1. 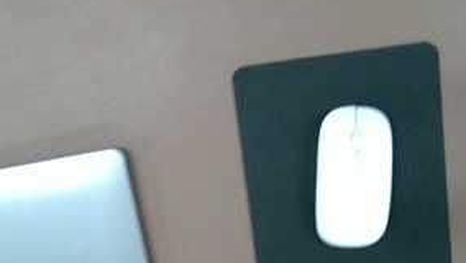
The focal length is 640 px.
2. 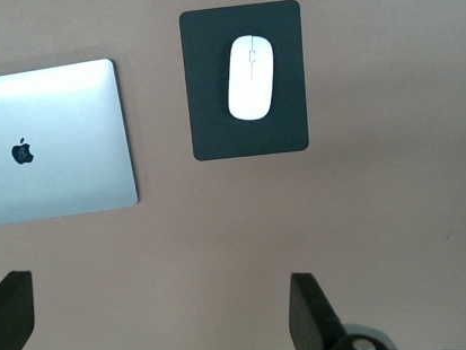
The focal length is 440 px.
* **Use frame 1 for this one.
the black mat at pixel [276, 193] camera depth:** 533 mm
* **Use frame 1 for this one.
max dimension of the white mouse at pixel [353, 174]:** 113 mm
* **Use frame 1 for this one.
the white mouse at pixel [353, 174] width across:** 59 mm
